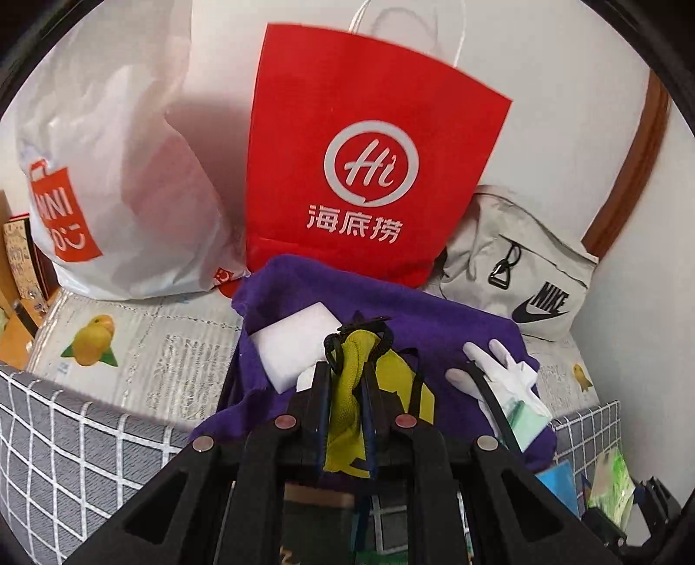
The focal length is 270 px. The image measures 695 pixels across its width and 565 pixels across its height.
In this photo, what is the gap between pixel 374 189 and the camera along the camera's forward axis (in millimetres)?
233

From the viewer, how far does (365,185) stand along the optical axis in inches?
9.05

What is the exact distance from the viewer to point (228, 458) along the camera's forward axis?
0.07 meters

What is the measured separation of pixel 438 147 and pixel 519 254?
189 mm

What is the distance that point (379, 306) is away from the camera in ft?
1.00

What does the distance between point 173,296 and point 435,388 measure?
0.987ft

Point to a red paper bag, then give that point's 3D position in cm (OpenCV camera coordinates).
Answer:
(369, 173), at (2.4, -11.6, 22.1)

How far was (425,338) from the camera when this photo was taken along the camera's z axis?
29.8 centimetres

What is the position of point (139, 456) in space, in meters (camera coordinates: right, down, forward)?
(-0.155, 0.117, 0.133)

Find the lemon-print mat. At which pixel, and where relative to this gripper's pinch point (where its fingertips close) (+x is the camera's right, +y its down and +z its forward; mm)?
(143, 347), offset (-194, 10, 75)

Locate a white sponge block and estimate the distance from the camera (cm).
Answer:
(291, 343), 21.8 cm

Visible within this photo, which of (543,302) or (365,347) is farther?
(543,302)

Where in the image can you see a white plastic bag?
(117, 183)

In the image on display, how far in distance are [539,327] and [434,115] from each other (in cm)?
34.9

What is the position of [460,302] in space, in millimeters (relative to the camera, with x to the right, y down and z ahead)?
(159, 1, 339)

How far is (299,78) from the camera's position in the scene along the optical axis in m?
0.15

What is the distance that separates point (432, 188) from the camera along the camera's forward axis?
233mm

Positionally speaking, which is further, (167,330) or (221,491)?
(167,330)

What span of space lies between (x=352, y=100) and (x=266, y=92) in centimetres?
7.1

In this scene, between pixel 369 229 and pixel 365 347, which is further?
pixel 369 229

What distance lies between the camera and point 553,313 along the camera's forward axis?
1.065 feet
